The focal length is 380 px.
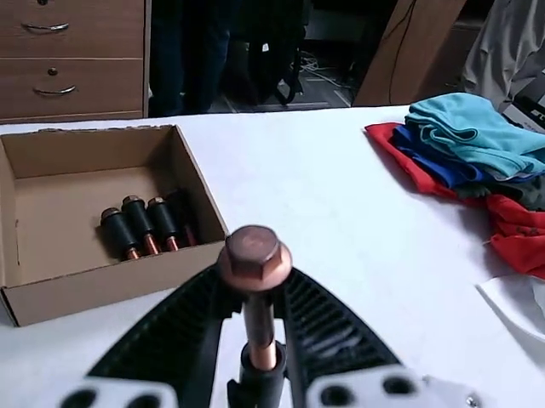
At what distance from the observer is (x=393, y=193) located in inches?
18.87

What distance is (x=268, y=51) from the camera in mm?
1762

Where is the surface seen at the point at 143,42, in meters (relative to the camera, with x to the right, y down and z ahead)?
(-0.443, -0.549, 1.321)

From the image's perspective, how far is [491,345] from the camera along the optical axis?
13.63 inches

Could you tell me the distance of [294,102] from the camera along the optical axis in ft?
6.68

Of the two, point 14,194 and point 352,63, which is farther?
point 352,63

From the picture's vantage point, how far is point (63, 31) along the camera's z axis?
1.18 m

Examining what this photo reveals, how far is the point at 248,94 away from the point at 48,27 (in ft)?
3.35

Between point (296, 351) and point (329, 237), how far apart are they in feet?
1.02

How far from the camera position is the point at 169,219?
1.140ft

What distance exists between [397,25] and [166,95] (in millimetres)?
1124

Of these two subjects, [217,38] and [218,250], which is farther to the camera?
[217,38]

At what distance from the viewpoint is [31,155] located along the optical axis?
0.35 metres

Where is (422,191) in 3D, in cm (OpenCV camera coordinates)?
(18.8, -1.5, 48.3)

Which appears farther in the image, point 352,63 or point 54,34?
point 352,63

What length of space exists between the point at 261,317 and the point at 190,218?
0.825 feet

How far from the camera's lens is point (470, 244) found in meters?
0.44
